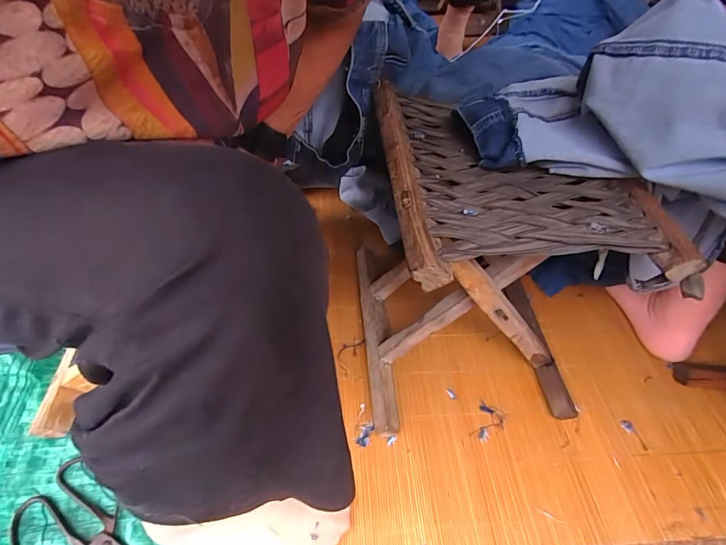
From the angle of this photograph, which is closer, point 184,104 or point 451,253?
point 184,104

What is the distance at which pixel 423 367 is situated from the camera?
1.802 ft

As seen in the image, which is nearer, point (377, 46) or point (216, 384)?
point (216, 384)

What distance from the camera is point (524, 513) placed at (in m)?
0.437

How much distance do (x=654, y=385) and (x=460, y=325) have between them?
0.880 feet

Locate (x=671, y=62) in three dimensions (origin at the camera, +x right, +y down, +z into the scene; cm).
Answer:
(23.1, -15.7, 30.0)

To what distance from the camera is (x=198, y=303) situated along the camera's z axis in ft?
0.461

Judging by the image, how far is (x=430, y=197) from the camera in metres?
0.348

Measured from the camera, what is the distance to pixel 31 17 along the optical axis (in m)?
0.145

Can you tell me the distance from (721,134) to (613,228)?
0.096 m

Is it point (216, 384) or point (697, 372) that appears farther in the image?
point (697, 372)

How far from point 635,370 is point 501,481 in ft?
0.880

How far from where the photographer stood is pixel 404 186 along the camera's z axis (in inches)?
13.53

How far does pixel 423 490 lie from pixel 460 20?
1226 mm

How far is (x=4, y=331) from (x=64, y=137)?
0.100 metres

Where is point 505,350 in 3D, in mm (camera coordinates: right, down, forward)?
(204, 111, 573)

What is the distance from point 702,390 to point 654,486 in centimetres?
18.0

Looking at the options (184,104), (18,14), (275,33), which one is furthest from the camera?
(275,33)

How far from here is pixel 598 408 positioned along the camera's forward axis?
0.524 meters

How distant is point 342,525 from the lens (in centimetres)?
42.5

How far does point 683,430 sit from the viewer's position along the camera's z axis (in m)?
0.505

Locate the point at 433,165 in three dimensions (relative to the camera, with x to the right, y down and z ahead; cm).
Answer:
(6.7, -10.2, 38.3)

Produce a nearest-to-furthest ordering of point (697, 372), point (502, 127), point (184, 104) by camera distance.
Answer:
1. point (184, 104)
2. point (502, 127)
3. point (697, 372)
